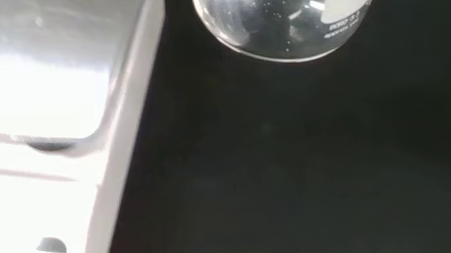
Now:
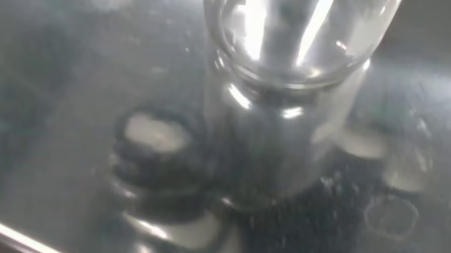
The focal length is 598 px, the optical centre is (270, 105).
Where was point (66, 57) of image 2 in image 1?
out of view
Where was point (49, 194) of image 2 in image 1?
out of view
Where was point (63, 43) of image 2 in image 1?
out of view
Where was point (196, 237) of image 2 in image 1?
out of view
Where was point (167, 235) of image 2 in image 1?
out of view
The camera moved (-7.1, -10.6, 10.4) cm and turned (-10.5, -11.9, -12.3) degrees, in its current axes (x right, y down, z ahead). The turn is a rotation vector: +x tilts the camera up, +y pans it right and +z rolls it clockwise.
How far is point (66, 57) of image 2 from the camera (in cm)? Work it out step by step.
Same point in image 1: out of view, so can't triangulate
Depth ~ 16.2 cm
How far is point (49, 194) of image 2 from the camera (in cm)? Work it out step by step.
Same point in image 1: out of view, so can't triangulate
Depth ~ 14.5 cm
